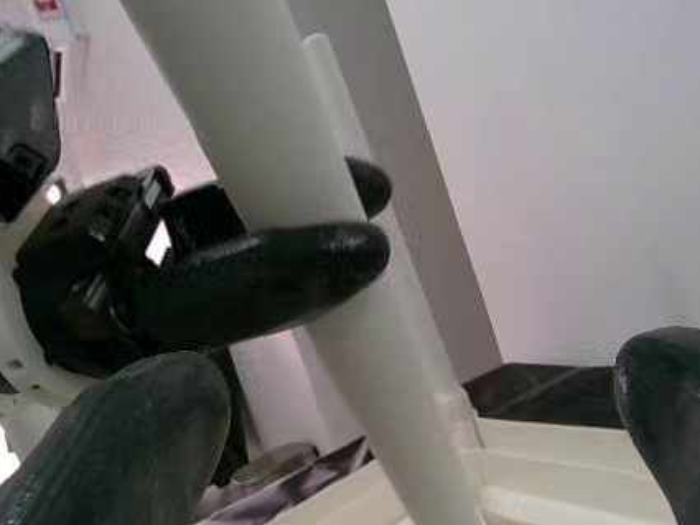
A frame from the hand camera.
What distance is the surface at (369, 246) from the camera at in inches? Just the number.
6.5
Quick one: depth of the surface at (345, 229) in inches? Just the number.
6.6
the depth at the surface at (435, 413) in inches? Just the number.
8.0
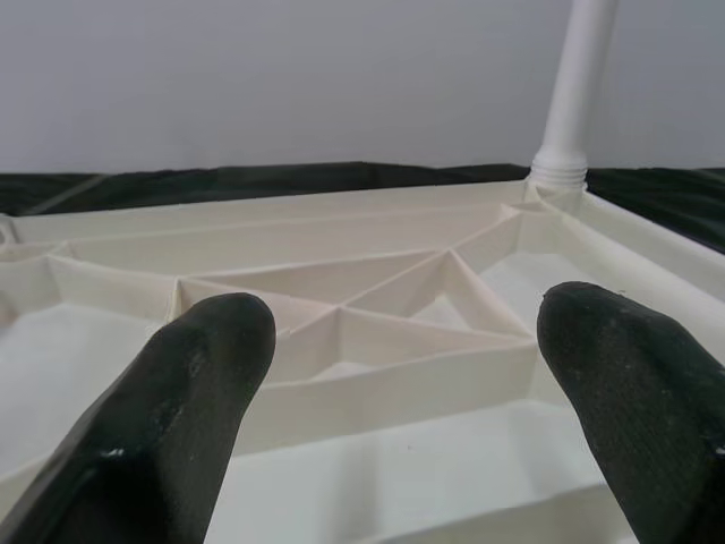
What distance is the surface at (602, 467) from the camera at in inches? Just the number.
3.2
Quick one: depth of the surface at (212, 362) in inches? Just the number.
2.8
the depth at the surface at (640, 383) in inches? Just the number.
2.7
